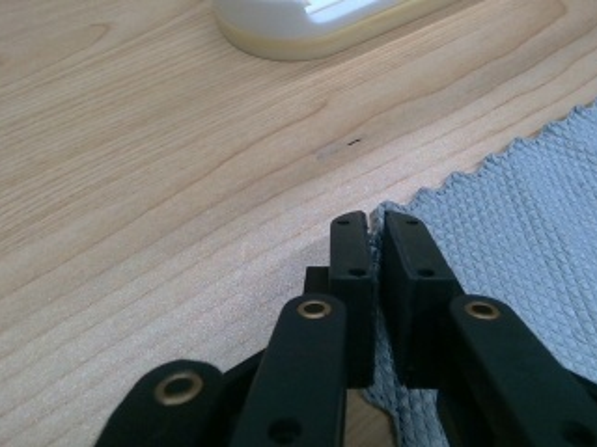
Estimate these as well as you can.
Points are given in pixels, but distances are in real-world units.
Work out how far the point at [517, 298] is from the point at [172, 315]. Tell me briefly.
About 8.7 centimeters.

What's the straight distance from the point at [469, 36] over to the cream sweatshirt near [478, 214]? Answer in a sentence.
I can't answer that: there isn't a cream sweatshirt in the photo.

What's the distance to the cloth near [583, 215] from the camera position? Tell me briefly.
Somewhere near 10.2 centimeters.

